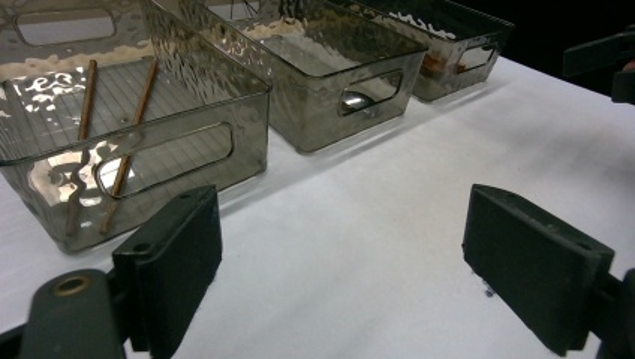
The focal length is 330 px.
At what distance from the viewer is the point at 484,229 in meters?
0.084

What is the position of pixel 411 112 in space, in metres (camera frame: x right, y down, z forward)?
(0.111, -0.077, 0.376)

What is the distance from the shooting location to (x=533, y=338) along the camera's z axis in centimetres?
19.1

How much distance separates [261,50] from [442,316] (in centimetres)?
24.4

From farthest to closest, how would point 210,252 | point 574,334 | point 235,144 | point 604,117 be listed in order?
point 604,117, point 235,144, point 210,252, point 574,334

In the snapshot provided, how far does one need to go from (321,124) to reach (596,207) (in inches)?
10.18

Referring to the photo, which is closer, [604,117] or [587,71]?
[587,71]

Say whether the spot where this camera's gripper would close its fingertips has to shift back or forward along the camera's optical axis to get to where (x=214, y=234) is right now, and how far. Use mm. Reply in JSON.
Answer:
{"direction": "back", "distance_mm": 17}

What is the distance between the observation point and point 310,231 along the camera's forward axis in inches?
9.16

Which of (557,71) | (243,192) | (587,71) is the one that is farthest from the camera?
(557,71)

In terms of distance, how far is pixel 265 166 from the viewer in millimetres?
269

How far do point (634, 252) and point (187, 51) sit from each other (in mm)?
419

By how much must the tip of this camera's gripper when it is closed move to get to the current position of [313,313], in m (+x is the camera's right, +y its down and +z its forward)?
(-0.012, 0.072, 0.076)

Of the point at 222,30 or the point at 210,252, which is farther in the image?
the point at 222,30

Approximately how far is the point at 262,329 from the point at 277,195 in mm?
104

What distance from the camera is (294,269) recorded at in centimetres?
20.8

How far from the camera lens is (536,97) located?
0.446 m

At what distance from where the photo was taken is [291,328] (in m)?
0.180

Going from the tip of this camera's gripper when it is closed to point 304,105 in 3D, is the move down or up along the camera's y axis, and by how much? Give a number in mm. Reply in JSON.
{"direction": "up", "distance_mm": 66}

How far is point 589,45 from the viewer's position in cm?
28.9

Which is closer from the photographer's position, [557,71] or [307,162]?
[307,162]

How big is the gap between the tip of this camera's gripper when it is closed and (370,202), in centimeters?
15.2

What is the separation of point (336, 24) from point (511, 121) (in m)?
0.246

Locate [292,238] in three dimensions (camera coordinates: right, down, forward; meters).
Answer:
(-0.016, 0.042, 0.226)

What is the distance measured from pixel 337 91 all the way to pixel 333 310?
6.61 inches

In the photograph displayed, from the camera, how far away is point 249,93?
0.820 feet

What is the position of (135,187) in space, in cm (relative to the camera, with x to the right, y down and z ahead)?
(-13.5, 0.6, 24.2)
